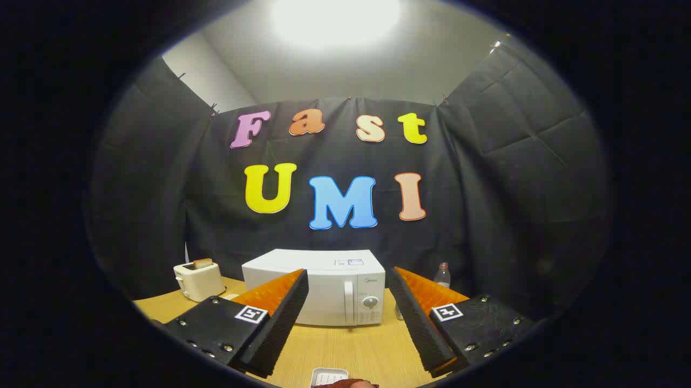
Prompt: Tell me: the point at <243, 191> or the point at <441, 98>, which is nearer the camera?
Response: point at <243, 191>

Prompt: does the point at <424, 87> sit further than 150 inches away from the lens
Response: No

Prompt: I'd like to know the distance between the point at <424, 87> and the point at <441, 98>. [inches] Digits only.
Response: 36.9

